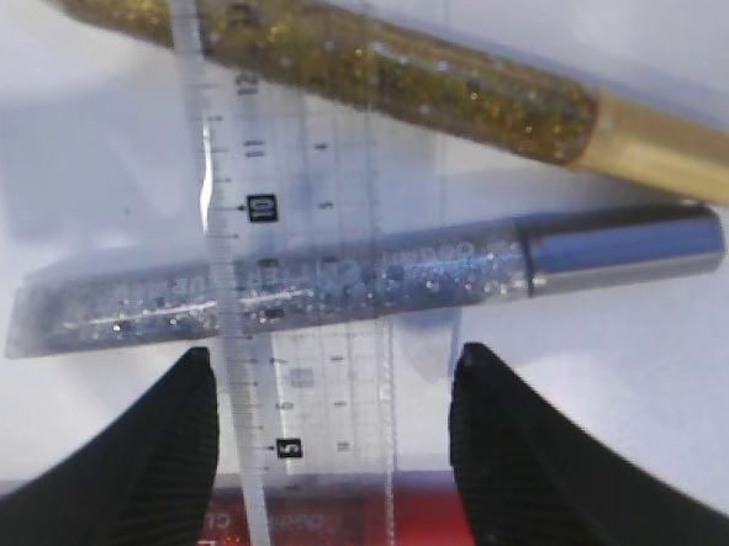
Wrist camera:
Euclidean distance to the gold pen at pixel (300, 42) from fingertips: 62 millimetres
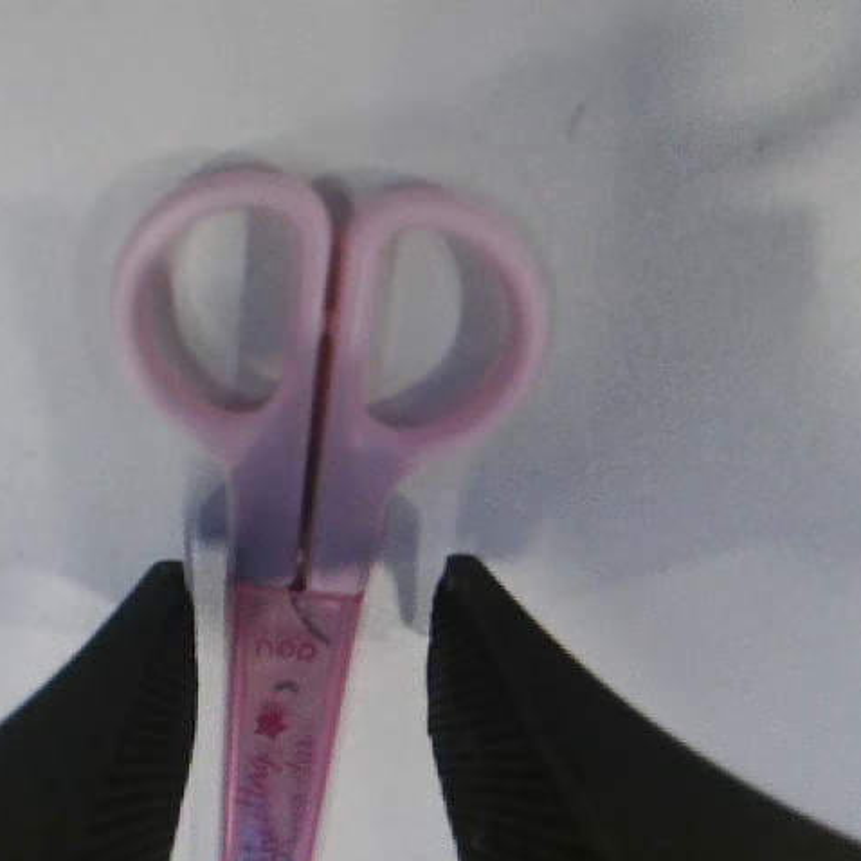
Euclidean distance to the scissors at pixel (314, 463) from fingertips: 17 millimetres
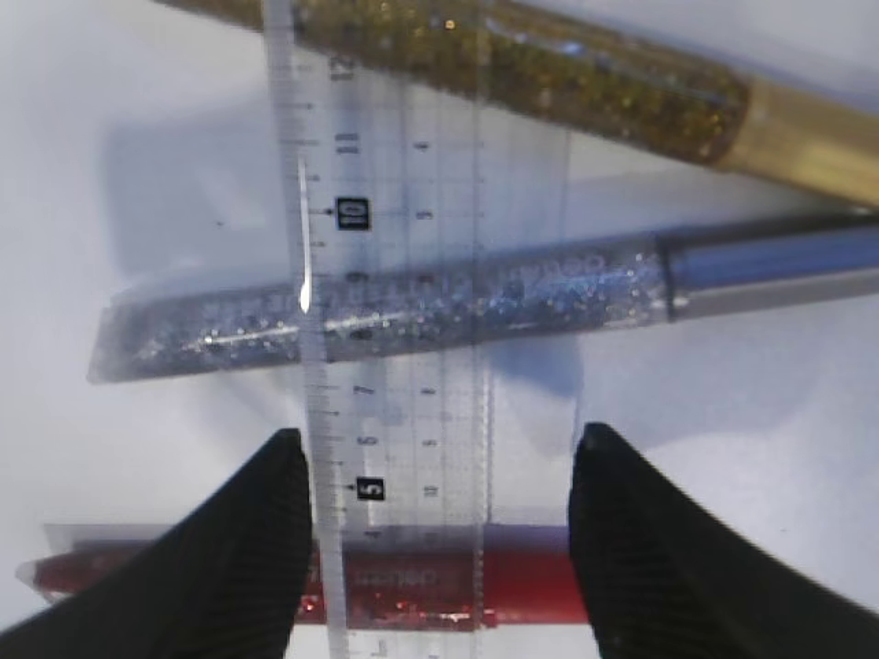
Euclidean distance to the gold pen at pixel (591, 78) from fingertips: 67 millimetres
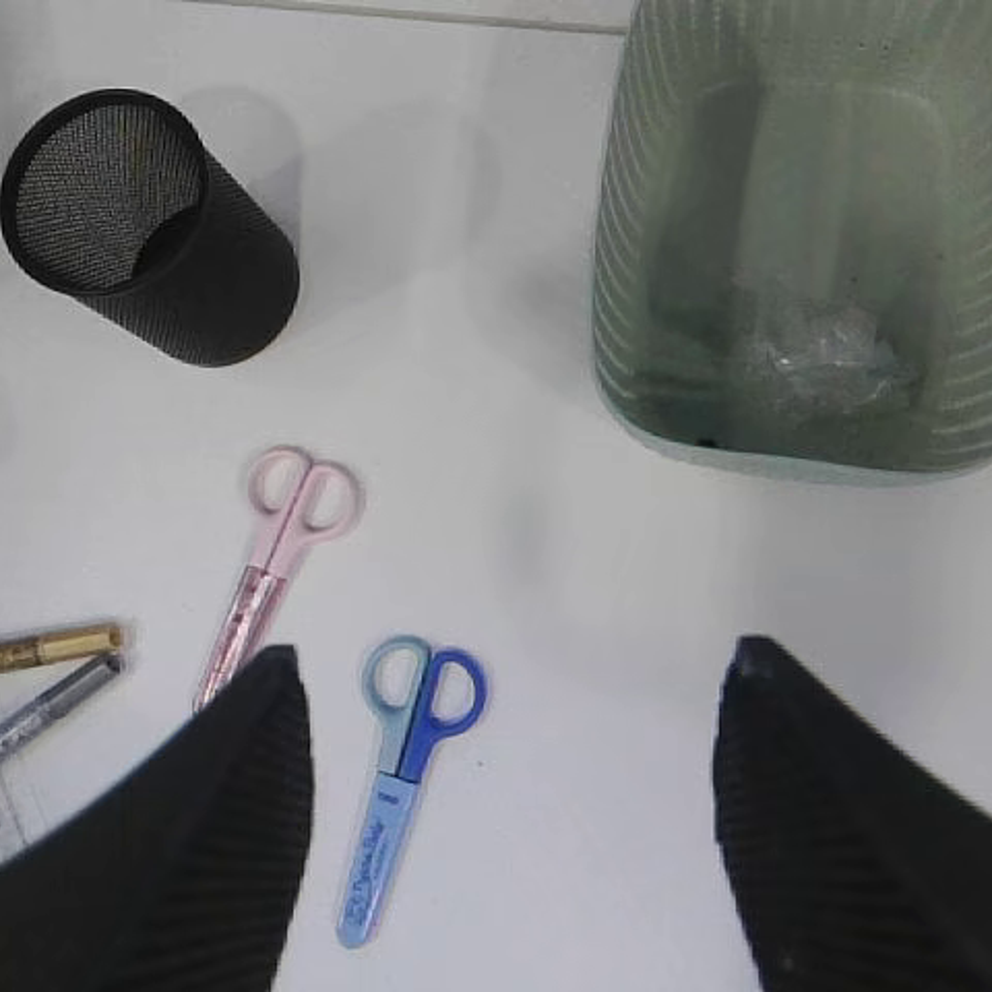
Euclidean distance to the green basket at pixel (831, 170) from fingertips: 385 millimetres
